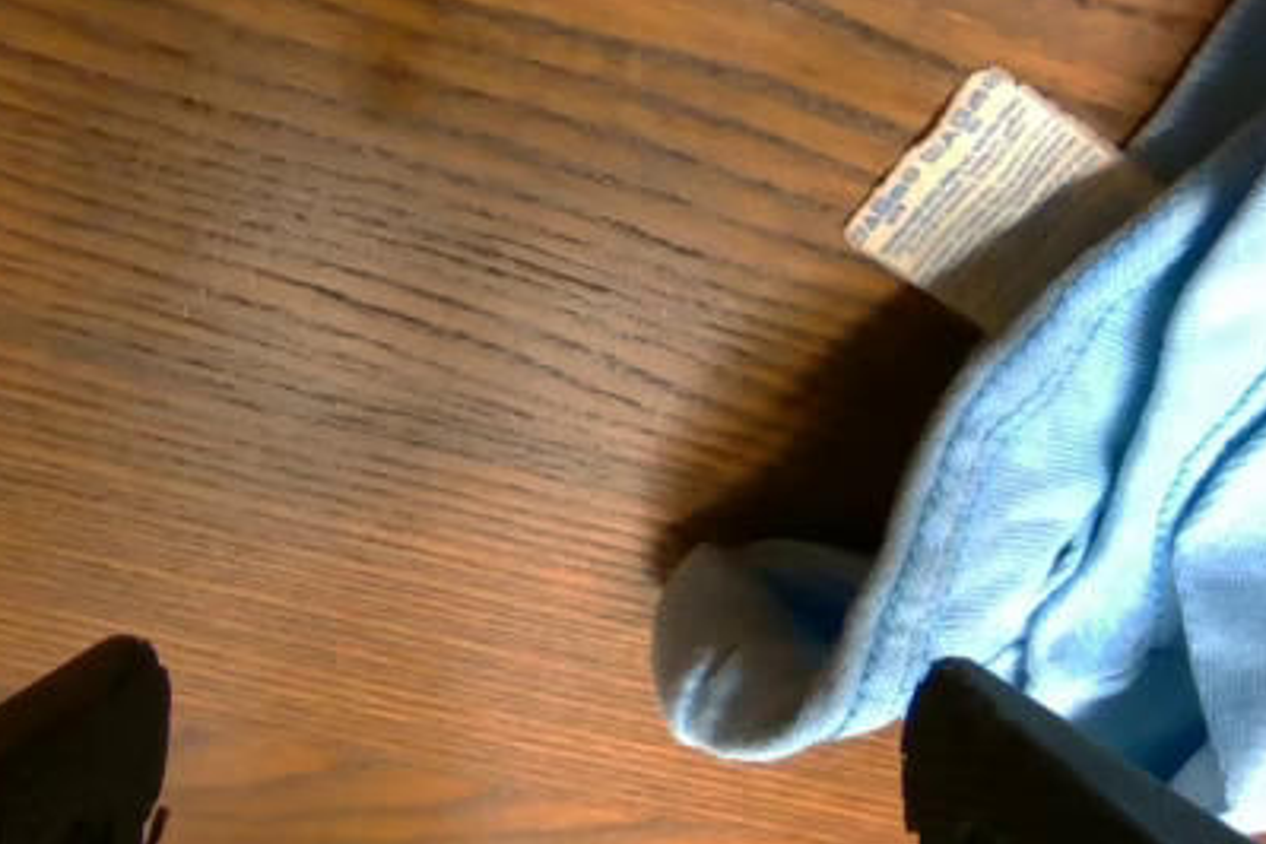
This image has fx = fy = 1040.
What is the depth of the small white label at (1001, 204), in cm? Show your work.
True size ≈ 2.7 cm
Endpoints: (927, 292), (1075, 118)
Size in pixels = √((1075 - 927)² + (292 - 118)²) = 228 px
Depth = focal length · true size / size in pixels = 1040 · 2.7 / 228 = 12.3 cm
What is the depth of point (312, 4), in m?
0.12
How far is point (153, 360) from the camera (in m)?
0.14
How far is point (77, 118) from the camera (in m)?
0.12
